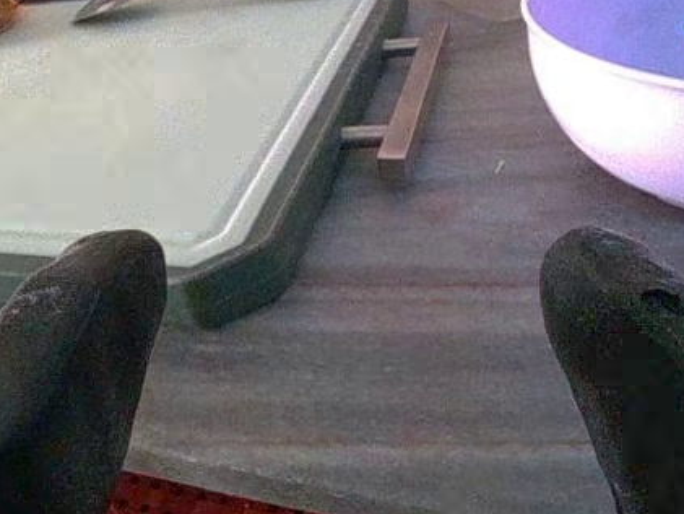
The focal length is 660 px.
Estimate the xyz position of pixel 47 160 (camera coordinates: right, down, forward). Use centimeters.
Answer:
(-12.4, -4.1, 27.4)

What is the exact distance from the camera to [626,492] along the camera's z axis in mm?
81

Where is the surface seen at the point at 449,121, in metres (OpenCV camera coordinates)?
(0.046, -0.058, 0.285)

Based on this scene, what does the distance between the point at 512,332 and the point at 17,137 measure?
23.6cm

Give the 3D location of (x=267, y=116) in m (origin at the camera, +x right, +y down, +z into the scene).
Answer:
(-0.031, -0.058, 0.274)

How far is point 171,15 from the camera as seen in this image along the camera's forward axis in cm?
39.3

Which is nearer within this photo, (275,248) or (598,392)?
(598,392)

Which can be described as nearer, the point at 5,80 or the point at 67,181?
the point at 67,181

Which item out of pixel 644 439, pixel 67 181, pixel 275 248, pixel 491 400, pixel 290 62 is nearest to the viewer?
pixel 644 439

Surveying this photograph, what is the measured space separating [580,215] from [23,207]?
20.3cm

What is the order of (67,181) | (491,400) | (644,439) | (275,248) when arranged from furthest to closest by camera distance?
1. (67,181)
2. (275,248)
3. (491,400)
4. (644,439)

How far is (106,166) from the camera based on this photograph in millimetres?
262

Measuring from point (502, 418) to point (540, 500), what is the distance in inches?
0.90

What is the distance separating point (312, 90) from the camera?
0.287m

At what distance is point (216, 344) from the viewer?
207mm

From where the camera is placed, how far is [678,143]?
0.178m

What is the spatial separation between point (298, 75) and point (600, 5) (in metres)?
0.129

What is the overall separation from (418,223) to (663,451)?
0.167 m

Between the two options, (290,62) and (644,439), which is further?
(290,62)

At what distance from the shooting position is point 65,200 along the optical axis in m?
0.245

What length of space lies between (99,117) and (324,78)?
0.343ft

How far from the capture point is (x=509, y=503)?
0.516ft

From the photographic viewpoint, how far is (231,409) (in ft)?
0.620
